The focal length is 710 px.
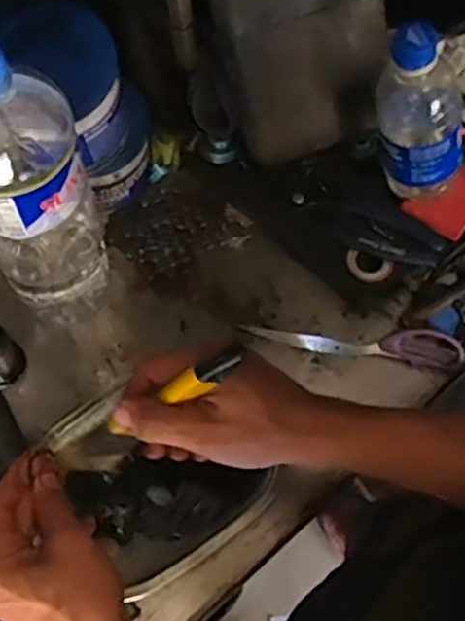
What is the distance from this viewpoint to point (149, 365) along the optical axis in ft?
1.532

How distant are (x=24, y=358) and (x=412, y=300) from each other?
1.180 feet

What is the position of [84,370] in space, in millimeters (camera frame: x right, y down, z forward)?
(-135, 54, 641)

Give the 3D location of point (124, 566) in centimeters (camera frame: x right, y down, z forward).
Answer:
(-8.7, 20.5, 56.8)

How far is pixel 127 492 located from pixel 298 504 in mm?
142

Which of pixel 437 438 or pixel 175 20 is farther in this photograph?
pixel 175 20

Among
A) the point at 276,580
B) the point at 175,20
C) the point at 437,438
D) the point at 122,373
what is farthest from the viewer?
the point at 276,580

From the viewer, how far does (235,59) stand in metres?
0.570

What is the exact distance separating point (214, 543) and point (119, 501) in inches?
3.37

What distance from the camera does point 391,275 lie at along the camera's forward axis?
2.015 feet

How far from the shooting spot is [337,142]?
2.102 feet

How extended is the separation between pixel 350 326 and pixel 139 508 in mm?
248

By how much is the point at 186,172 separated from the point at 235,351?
317 millimetres

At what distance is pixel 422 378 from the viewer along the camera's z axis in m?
0.638

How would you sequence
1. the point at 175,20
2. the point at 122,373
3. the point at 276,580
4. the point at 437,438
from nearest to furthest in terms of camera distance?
the point at 437,438
the point at 175,20
the point at 122,373
the point at 276,580

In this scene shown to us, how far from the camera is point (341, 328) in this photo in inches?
25.84

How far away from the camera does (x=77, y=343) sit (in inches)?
25.53

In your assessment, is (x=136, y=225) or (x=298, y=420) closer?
(x=298, y=420)

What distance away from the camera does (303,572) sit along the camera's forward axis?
53.91 inches

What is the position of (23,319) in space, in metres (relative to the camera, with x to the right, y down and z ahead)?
(-0.194, 0.009, 0.650)

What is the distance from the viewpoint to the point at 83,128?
538 mm

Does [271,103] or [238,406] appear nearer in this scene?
[238,406]

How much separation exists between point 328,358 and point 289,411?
8.17 inches
